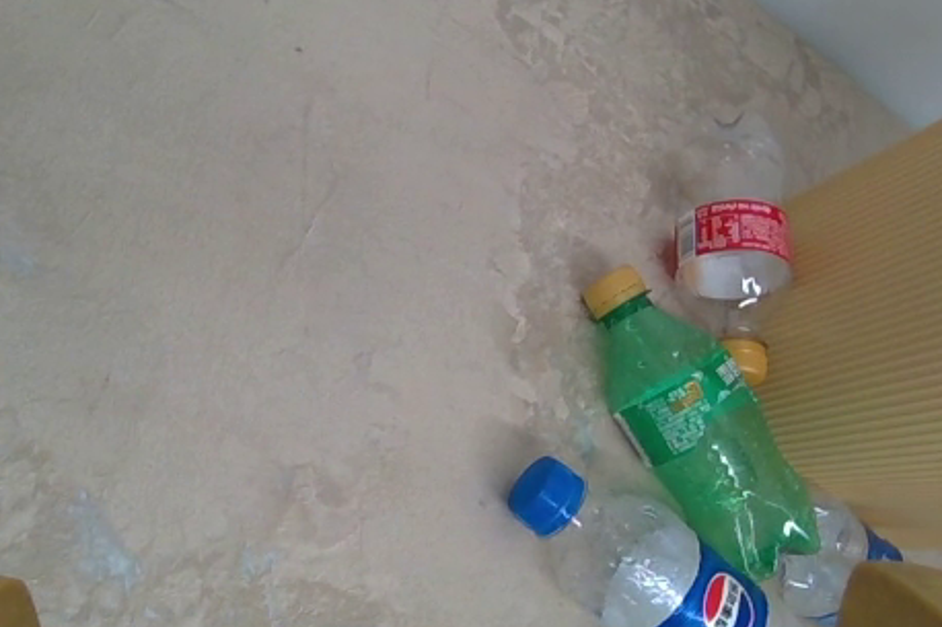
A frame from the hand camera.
Suppose the blue-capped bottle at pixel (669, 595) gets flicked horizontally so it crosses the whole picture before leaving. Does it go left or right? -> left
If y grows downward from the top of the photo, does the green bottle at pixel (696, 430) have a smaller y than the blue-capped bottle at pixel (669, 595)? -> yes
Which image direction, left or right, takes a centred tool toward the green bottle at pixel (696, 430)? -> right
